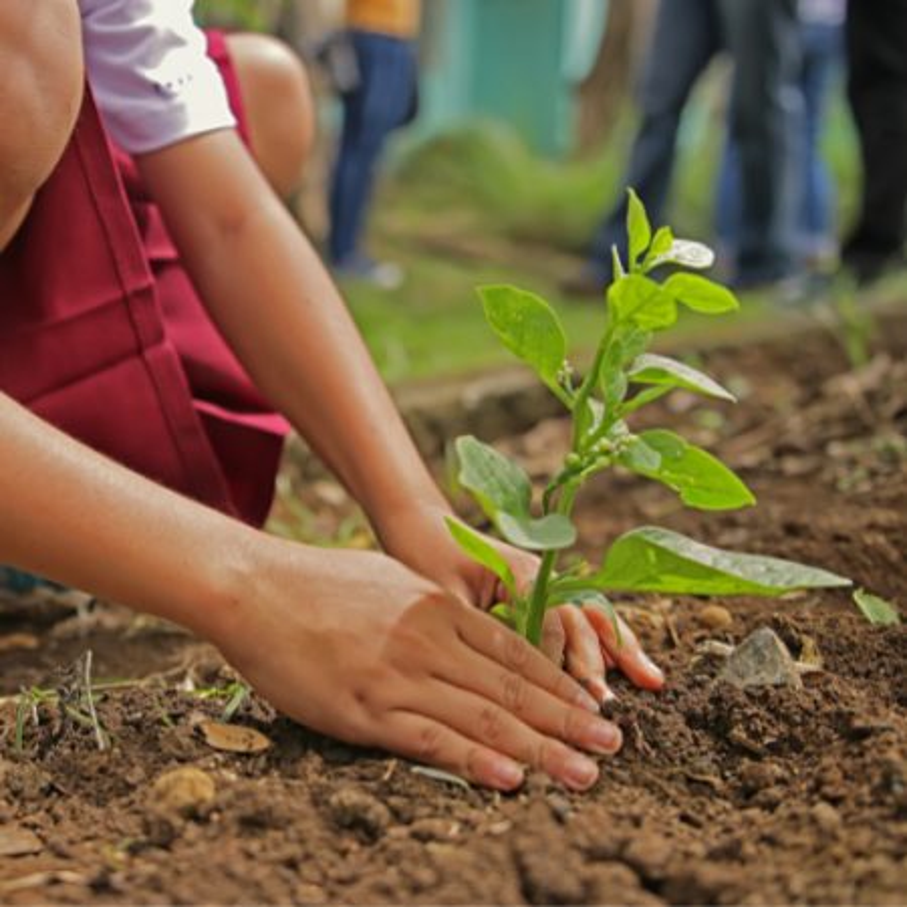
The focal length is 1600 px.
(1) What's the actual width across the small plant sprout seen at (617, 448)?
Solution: Roughly 16.1 cm.
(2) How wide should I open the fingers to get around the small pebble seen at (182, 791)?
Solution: Maybe 2.4 cm.
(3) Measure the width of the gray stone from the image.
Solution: About 3.0 cm, judging by the image.
